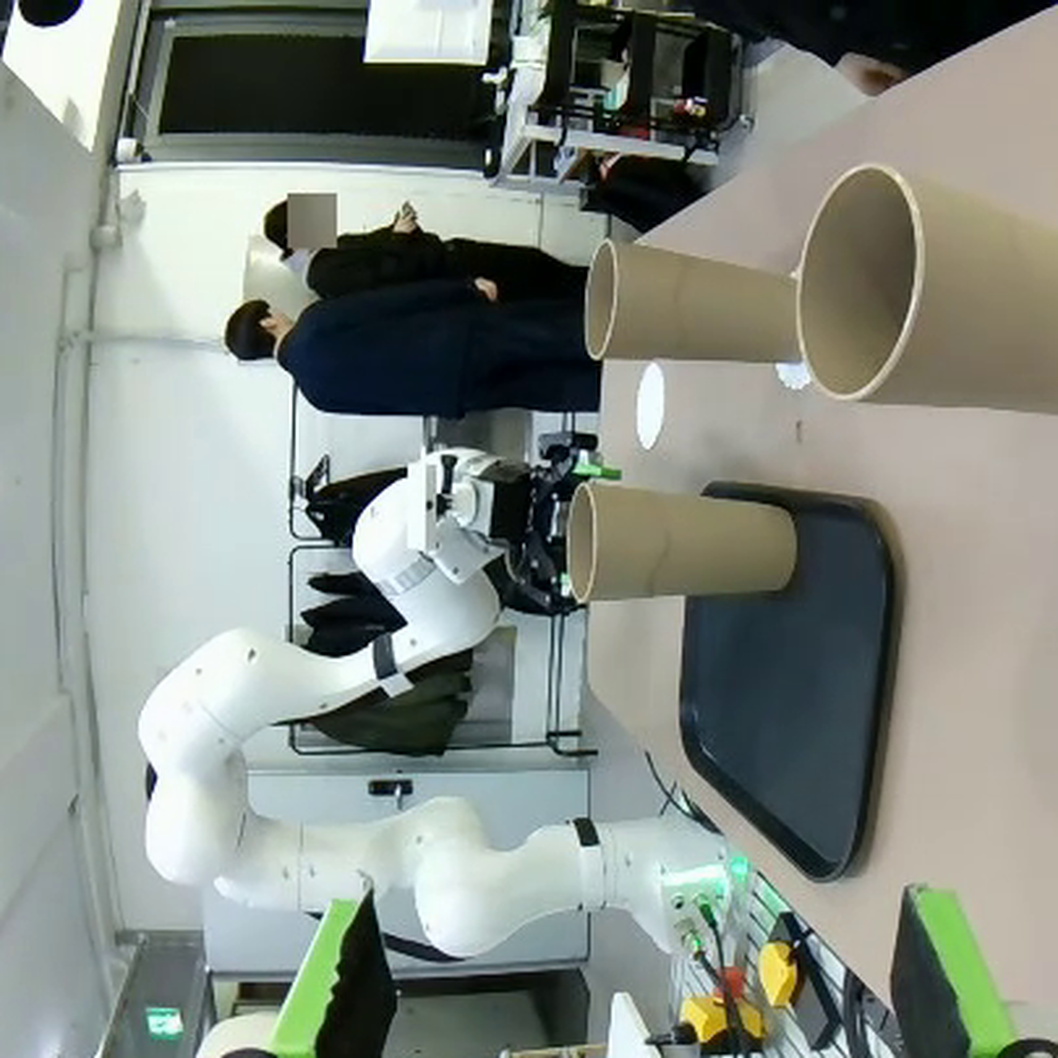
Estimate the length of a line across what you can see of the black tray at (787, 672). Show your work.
True size: about 26.6 cm
Edges: (765, 836), (808, 494)
Size in the image = sqrt((808 - 765)^2 + (836 - 494)^2) = 345 px
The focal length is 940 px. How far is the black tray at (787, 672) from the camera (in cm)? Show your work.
Depth = focal length * true size / size in the image = 940 * 26.6 / 345 = 72.5 cm
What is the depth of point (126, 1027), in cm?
407.3
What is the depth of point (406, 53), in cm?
259.2
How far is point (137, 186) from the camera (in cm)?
358.2
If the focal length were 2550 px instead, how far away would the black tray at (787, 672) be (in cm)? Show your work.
Depth = focal length * true size / size in the image = 2550 * 26.6 / 345 = 196.6 cm
